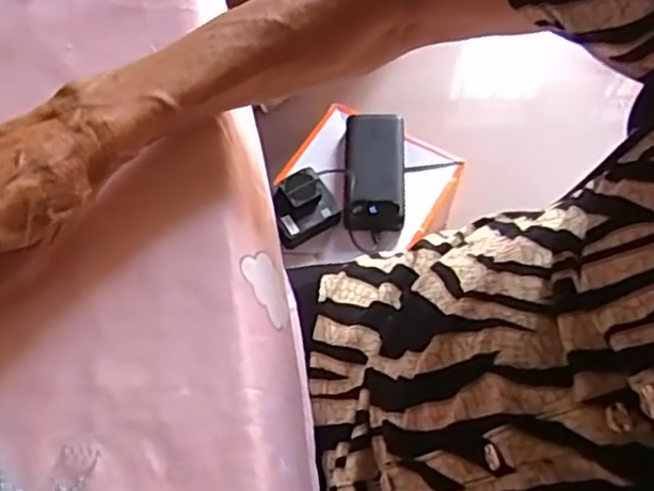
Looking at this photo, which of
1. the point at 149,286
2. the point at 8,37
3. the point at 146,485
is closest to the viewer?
the point at 146,485

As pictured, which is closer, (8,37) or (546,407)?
(546,407)

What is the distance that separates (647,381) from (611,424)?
3.9cm

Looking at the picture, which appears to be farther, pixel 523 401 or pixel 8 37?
pixel 8 37

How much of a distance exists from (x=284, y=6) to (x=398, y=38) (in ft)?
0.263

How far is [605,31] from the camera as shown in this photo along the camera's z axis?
1.120 ft

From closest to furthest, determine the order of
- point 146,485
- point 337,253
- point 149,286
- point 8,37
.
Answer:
point 146,485 < point 149,286 < point 8,37 < point 337,253

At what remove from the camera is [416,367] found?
40.2cm

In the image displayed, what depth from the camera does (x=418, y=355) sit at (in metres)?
0.411

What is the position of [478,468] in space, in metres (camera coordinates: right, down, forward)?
(0.075, 0.110, 0.352)

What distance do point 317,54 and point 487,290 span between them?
167 mm

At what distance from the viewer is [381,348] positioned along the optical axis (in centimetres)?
46.7

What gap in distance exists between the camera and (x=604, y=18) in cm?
33.7

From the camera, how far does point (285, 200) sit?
813mm

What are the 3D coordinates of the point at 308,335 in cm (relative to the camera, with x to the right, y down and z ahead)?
(-1.3, 6.4, 50.2)

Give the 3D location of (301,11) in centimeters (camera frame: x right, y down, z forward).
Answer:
(-1.5, -13.4, 40.0)

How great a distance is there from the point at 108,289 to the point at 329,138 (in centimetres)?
56.0

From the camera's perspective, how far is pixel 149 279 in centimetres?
38.4

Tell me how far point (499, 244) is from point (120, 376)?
9.46 inches

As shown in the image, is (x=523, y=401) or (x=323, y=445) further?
(x=323, y=445)

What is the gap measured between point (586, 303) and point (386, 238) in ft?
1.644

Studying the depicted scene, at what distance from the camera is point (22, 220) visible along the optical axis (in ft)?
1.106

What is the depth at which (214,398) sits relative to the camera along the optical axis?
353mm
